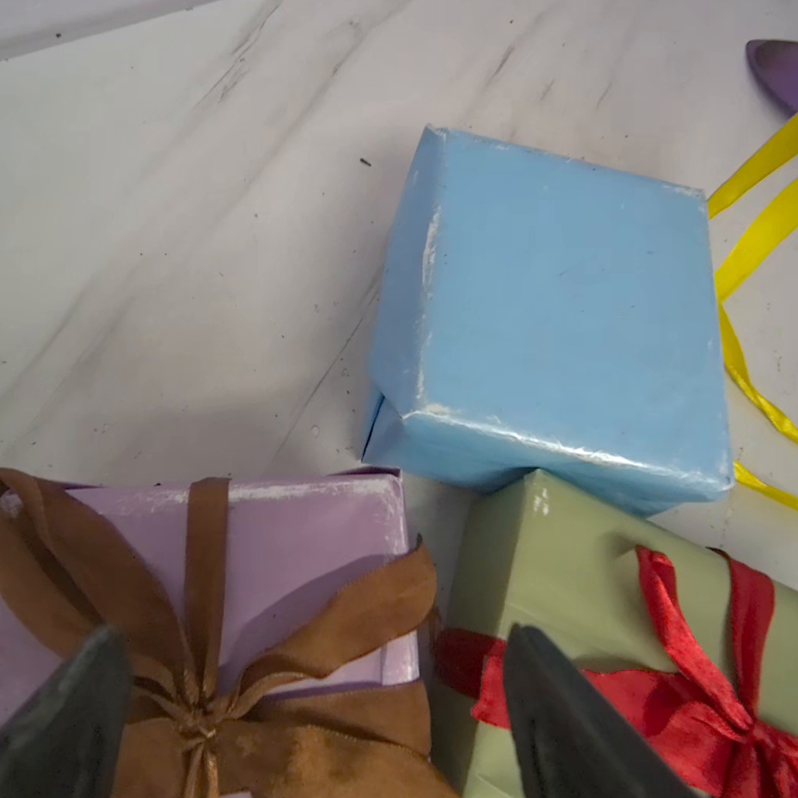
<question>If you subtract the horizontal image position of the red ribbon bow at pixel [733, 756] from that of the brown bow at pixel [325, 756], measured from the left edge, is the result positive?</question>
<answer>no</answer>
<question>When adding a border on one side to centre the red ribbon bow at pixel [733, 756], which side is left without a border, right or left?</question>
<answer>left</answer>
